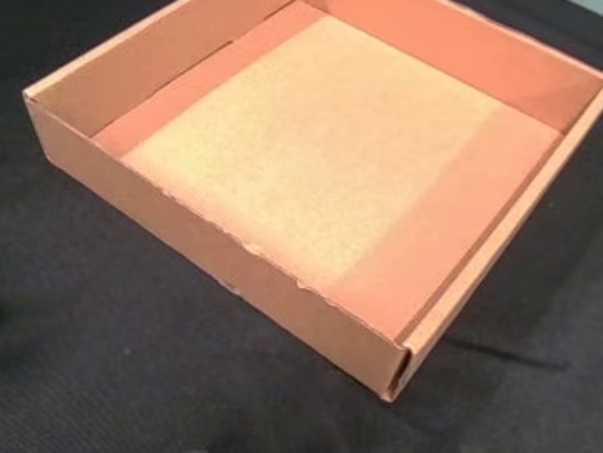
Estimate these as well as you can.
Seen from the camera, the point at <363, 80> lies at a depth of 351 mm.
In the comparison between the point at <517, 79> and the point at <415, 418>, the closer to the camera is the point at <415, 418>.
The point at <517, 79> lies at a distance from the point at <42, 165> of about 252 mm.
